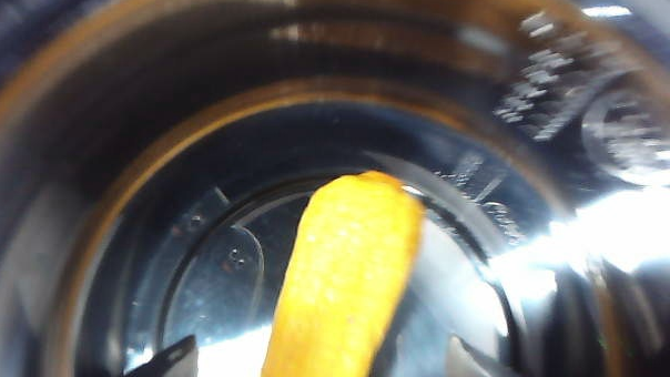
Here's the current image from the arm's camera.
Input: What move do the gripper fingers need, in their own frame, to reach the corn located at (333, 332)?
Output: right 0.1 inches, then up 0.1 inches, then forward 0.2 inches
